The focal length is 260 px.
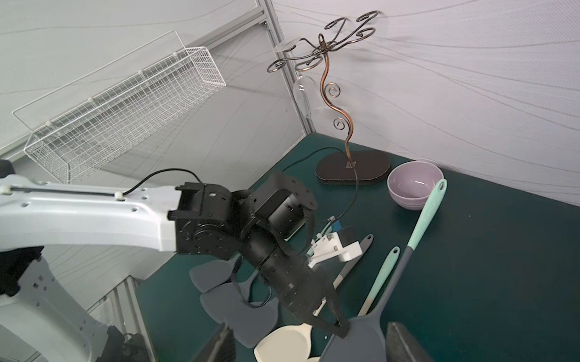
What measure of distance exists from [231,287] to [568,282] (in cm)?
62.4

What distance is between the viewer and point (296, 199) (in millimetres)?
336

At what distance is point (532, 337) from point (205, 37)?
86.2 centimetres

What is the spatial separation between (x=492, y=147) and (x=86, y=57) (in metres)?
0.87

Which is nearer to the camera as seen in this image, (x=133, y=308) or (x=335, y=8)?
(x=335, y=8)

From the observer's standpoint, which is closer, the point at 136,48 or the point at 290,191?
the point at 290,191

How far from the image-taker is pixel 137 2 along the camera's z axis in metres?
0.62

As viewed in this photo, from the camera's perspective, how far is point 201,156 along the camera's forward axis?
0.78m

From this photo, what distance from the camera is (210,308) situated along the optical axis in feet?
1.84

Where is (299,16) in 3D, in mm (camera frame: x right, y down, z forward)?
(27, -406, 708)

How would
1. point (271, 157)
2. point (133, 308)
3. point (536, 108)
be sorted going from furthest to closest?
point (271, 157) > point (133, 308) > point (536, 108)

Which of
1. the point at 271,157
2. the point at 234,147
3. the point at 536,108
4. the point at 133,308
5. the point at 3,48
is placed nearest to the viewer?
the point at 536,108

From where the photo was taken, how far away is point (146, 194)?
1.042 feet

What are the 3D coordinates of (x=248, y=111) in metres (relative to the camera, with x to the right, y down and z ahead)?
(-0.121, -0.197, 0.822)

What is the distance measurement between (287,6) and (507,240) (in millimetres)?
730

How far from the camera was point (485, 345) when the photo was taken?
0.37 m

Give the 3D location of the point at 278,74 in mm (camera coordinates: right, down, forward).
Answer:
(-32, -312, 844)

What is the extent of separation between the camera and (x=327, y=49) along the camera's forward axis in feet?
1.81

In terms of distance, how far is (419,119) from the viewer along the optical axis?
1.998 ft

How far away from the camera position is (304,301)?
342 millimetres

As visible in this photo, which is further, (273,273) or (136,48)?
(136,48)

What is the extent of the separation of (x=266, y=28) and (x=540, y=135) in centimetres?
69.9

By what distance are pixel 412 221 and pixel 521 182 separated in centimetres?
22.5
